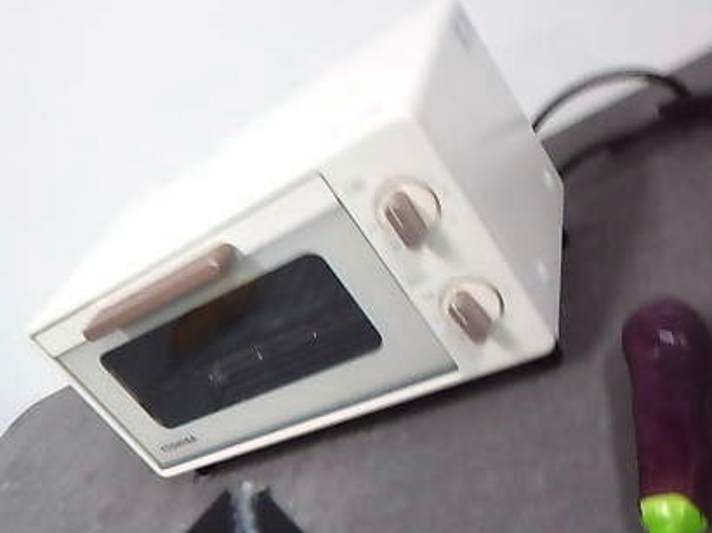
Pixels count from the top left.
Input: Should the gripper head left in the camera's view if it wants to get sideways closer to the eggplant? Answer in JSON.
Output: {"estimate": "no"}
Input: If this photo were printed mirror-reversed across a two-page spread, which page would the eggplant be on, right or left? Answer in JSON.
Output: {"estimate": "left"}
